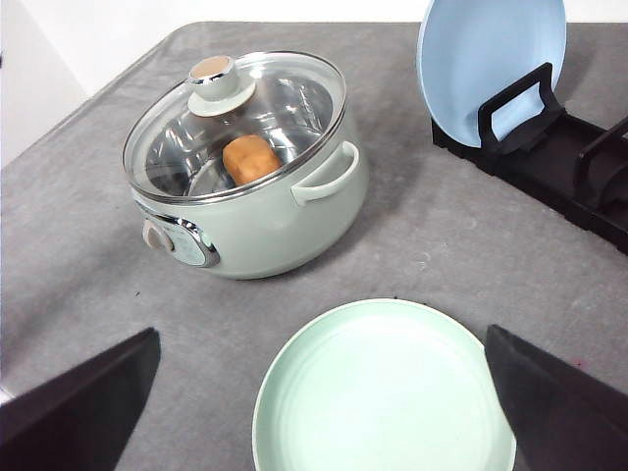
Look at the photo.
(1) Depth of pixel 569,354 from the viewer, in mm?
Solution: 358 mm.
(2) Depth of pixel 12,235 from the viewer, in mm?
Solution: 656 mm.
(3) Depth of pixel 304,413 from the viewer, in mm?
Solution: 369 mm.
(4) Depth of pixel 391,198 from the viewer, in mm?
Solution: 518 mm.
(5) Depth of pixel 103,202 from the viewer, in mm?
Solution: 653 mm.
